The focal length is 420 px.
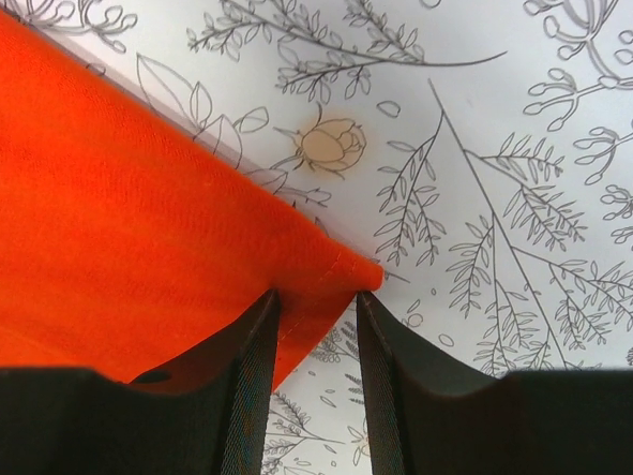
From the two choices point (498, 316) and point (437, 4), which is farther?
point (498, 316)

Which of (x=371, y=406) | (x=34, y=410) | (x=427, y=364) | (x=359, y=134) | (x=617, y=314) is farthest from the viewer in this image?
(x=617, y=314)

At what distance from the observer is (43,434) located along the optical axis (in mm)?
31

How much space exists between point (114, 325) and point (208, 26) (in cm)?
10.5

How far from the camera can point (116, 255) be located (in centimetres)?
13.8

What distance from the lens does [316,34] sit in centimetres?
11.5

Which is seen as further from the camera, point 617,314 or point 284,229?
point 617,314

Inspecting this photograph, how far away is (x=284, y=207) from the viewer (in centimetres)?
13.5

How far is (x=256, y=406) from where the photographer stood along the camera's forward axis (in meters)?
0.097

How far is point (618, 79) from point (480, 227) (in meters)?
0.057

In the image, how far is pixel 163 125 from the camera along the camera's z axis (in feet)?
0.406

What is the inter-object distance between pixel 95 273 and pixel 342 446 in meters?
0.130

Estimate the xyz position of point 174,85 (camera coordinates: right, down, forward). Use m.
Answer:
(-0.041, -0.044, 0.121)

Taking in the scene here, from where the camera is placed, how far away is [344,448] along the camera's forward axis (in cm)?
19.1

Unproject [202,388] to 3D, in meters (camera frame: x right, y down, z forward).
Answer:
(-0.017, 0.022, 0.061)

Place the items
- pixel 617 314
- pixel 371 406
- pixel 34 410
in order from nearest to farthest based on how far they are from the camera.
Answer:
pixel 34 410
pixel 371 406
pixel 617 314

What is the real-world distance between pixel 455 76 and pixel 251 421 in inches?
4.15

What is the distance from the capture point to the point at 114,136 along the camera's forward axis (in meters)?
0.121

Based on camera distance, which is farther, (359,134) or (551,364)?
(551,364)

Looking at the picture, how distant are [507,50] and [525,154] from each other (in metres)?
0.032

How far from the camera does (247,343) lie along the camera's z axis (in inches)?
3.67

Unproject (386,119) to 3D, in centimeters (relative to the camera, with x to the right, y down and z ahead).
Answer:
(2.1, -3.5, 12.5)

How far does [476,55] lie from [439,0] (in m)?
0.018
